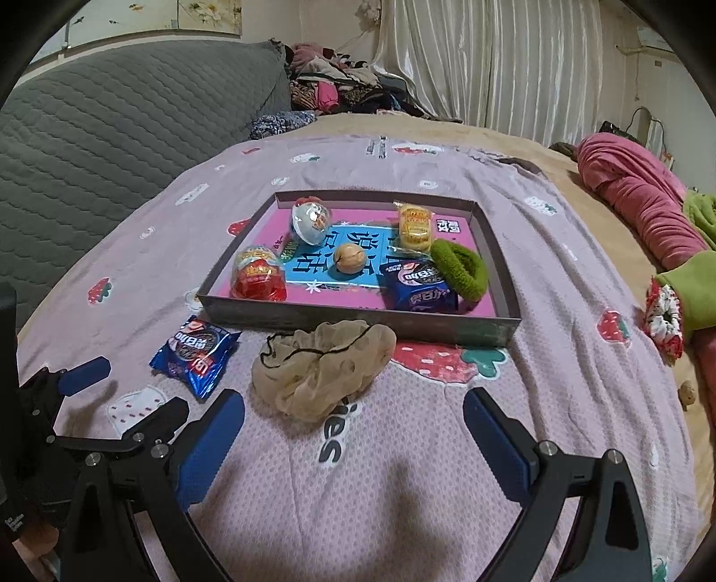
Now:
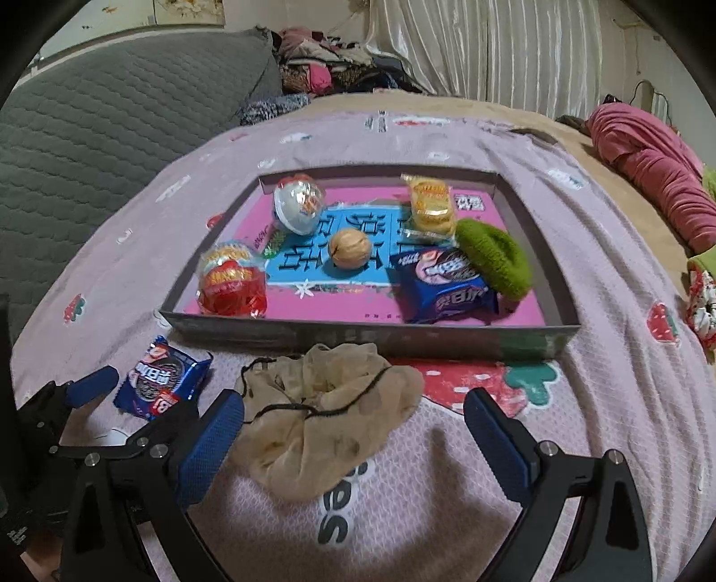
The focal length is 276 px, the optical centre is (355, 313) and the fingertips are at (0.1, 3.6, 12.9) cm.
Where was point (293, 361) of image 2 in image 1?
[306, 334]
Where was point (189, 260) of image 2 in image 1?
[220, 258]
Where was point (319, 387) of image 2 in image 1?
[327, 346]
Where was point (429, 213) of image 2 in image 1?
[412, 234]
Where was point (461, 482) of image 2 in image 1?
[424, 421]
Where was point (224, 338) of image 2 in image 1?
[249, 319]
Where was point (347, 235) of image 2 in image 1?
[348, 248]
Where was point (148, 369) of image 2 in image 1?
[186, 337]
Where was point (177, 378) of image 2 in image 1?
[213, 344]
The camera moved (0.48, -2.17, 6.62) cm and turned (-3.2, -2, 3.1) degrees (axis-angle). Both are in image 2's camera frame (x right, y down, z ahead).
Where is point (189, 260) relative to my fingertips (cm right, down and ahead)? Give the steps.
Match in image 1: (220, 258)
Lens distortion: too large to triangulate
Estimated depth ~ 21.3 cm
Right of the camera ~ -15.0 cm
Down from the camera ~ -4.7 cm
Offset = (right, down, depth) - fingertips = (-15.0, -4.7, 21.3) - (0.1, 3.6, 12.9) = (-15.1, -8.3, 8.4) cm
If I closed now, would that point be between the fingertips? no
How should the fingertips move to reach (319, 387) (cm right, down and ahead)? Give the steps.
Match in image 1: (327, 346)
Lens distortion: small
Corrected for the turn = (327, 346) rotated by (3.2, 2, -3.1) degrees = (338, 332)
Parallax in y = 332 - 387 = -55 px
Pixels from centre = 332 - 313 = 19 px
Depth = (focal length * move down - pixels from centre * move ahead) / parallax = (276 * (-2.17) - 19 * 6.62) / (-55) = (-598.92 - 125.78) / (-55) = -724.7 / (-55) = 13.2 cm
Right of the camera ~ -1.8 cm
Down from the camera ~ 3.7 cm
Offset = (right, down, depth) - fingertips = (-1.8, 3.7, 13.2) - (0.1, 3.6, 12.9) = (-1.9, 0.1, 0.3) cm
If I closed now, would that point be between the fingertips? yes
